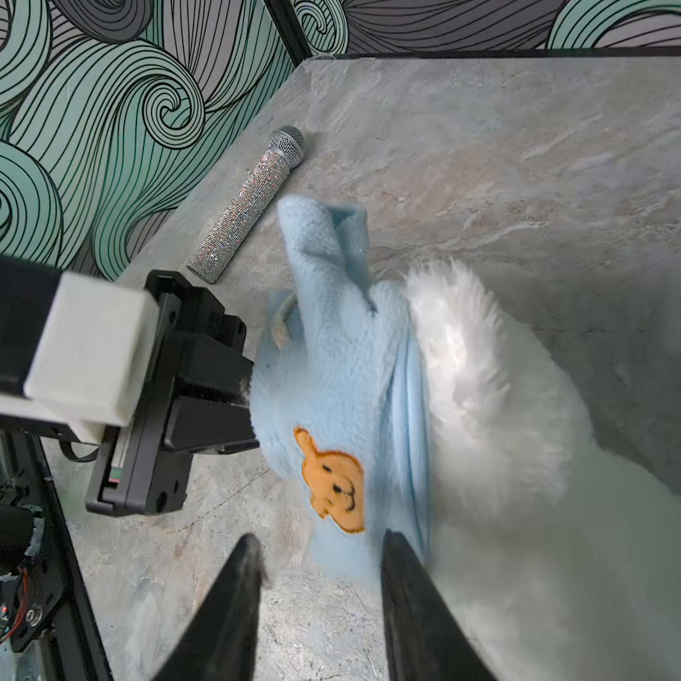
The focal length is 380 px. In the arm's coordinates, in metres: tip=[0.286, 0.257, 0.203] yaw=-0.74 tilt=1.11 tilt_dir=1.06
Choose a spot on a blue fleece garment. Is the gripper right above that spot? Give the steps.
Blue fleece garment: pixel (339, 384)
Going straight down, the gripper lands at: (447, 588)
Offset right in the picture: about 0.007 m (measured parallel to the ground, though from here the point appears left of the landing spot)
Offset up in the picture: about 0.044 m
Picture right, in the arm's axes = (cos(yaw), sin(yaw)) = (cos(-0.74), sin(-0.74)) = (0.738, -0.674)
Picture up, in the arm's axes = (-sin(yaw), cos(yaw)) = (0.674, 0.738)
Move = offset right * picture right + offset up * picture up = 0.007 * (0.738, -0.674) + 0.044 * (0.674, 0.738) = (0.035, 0.028) m
Goal = tip + move = (0.286, 0.257) + (0.035, 0.028) = (0.321, 0.285) m
Length of the move = sqrt(0.035^2 + 0.028^2) = 0.045 m
Lined up (within 0.02 m)? 0.045 >= 0.02, so no
